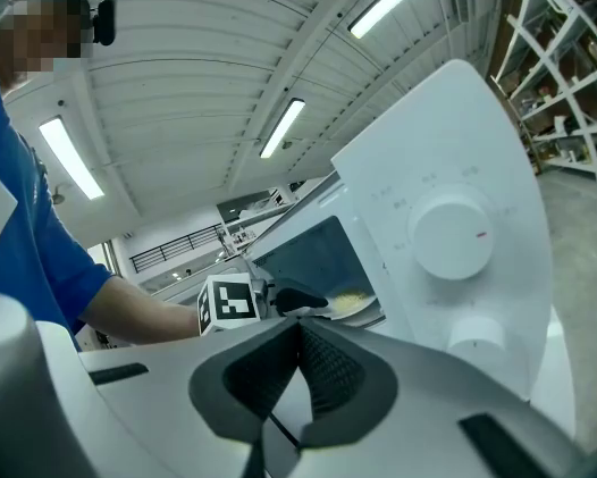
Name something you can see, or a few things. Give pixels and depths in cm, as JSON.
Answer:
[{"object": "control panel", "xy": [455, 232], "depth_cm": 6.2}]

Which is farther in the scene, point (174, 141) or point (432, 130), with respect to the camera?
point (174, 141)

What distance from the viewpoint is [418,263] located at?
9.3 centimetres

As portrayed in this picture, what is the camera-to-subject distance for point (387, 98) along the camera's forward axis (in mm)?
2737

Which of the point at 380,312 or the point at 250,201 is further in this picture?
the point at 250,201

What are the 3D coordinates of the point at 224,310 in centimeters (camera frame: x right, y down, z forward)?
(-8.6, 8.3, 18.2)

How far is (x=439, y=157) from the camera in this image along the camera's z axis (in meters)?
0.06

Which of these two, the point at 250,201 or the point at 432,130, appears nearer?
the point at 432,130

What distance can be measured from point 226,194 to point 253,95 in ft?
7.71

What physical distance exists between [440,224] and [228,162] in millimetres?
3515

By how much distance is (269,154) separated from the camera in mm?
2776

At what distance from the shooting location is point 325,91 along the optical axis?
7.218 ft

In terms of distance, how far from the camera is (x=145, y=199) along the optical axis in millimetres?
2459

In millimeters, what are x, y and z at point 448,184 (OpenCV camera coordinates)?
(73, -26, 65)

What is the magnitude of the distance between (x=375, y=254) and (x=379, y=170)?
0.09 meters

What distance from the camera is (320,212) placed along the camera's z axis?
0.18 m

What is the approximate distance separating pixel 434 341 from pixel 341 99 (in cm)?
361.9

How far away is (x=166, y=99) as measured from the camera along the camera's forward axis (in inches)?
47.29
